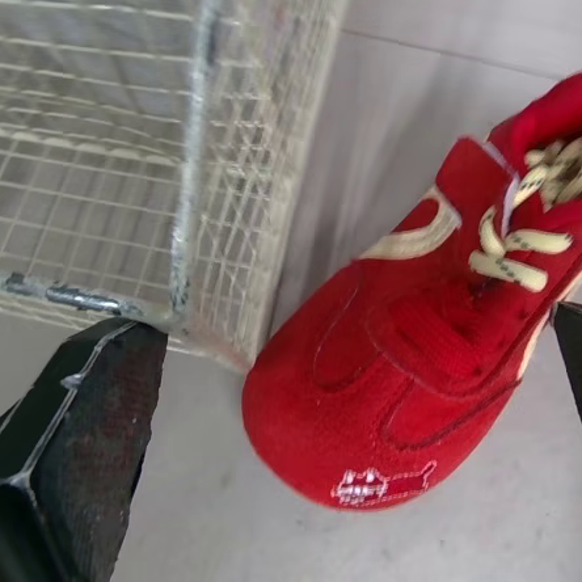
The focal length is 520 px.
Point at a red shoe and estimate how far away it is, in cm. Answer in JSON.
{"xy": [386, 379], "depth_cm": 14.6}
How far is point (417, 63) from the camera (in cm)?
21.5
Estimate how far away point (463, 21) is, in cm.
22.0
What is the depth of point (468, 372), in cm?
14.1
